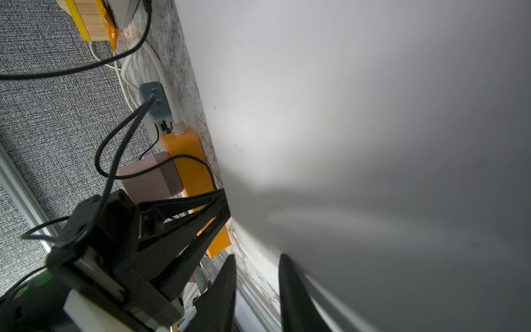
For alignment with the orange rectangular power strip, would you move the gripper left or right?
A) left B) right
A)
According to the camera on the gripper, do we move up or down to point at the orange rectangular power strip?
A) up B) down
A)
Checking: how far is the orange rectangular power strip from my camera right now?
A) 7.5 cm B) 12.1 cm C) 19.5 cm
C)
